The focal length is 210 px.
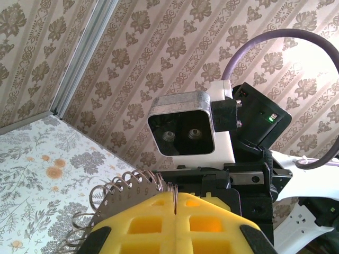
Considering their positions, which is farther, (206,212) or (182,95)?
(182,95)

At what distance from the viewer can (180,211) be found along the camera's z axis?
7.3cm

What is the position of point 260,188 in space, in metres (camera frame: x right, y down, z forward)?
(0.074, 0.051, 0.171)

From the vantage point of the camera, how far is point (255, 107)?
211 mm

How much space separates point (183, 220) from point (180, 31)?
2.231ft

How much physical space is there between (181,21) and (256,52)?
0.839 ft

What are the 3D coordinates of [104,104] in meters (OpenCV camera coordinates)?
(-0.250, -0.088, 0.772)

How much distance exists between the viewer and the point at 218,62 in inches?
26.51

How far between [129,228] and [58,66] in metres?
0.72

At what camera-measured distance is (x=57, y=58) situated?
62.6cm

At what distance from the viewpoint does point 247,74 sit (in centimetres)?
67.2

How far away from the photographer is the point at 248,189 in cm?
17.4

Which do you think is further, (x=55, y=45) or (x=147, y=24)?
(x=147, y=24)

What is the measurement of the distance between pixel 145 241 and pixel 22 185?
1.757 feet

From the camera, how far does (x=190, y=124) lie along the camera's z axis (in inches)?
5.42

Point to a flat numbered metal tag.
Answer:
(119, 198)

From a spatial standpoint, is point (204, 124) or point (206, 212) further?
point (204, 124)

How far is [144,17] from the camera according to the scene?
655mm
